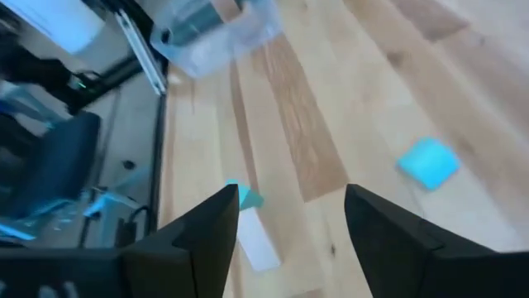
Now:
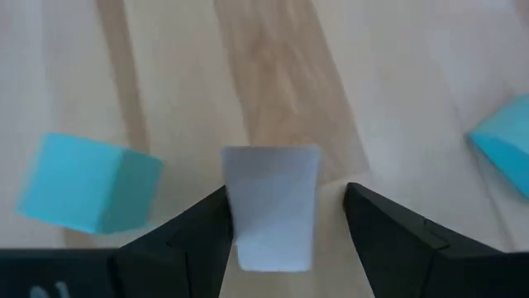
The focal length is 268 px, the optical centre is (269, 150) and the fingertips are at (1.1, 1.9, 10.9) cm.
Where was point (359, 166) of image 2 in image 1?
[345, 183]
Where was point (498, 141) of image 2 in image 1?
[411, 164]
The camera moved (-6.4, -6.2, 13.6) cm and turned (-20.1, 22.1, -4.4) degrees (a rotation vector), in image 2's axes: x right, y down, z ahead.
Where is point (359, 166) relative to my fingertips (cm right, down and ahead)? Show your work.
In image 1: (345, 183)
Lens distortion: small
With the camera's turn undone = (345, 183) rotated by (20.1, -22.1, 4.4) degrees = (240, 89)
Shift in x = 240 - 359 = -119 px
Pixels from centre = 240 - 269 = -29 px
Depth = (focal length · move right - pixels from centre · move ahead) / shift = (268 · (-6.4) - (-29) · 13.6) / (-119) = (-1715.2 - (-394.4)) / (-119) = -1320.8 / (-119) = 11.1 cm
Right of the camera = (x - centre x) · depth / focal length = (359 - 269) · 11.1 / 268 = 3.7 cm
Down from the camera = (y - centre y) · depth / focal length = (166 - 150) · 11.1 / 268 = 0.7 cm
From the fingertips = (right, down, depth) - fingertips = (3.7, 0.7, 11.1) - (1.1, 1.9, 10.9) = (2.6, -1.2, 0.2) cm
Between the fingers? maybe
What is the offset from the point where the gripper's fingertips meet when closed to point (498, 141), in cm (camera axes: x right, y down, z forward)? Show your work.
In image 1: (411, 164)
Lens distortion: small
With the camera's turn undone = (411, 164) rotated by (20.1, -22.1, 4.4) degrees = (300, 77)
Shift in x = 300 - 498 = -198 px
Pixels from centre = 300 - 269 = 31 px
Depth = (focal length · move right - pixels from centre · move ahead) / shift = (268 · (-6.4) - 31 · 13.6) / (-198) = (-1715.2 - 421.6) / (-198) = -2136.8 / (-198) = 10.8 cm
Right of the camera = (x - centre x) · depth / focal length = (498 - 269) · 10.8 / 268 = 9.2 cm
Down from the camera = (y - centre y) · depth / focal length = (141 - 150) · 10.8 / 268 = -0.4 cm
From the fingertips = (right, down, depth) - fingertips = (9.2, -0.4, 10.8) - (1.1, 1.9, 10.9) = (8.1, -2.3, -0.1) cm
Between the fingers? no
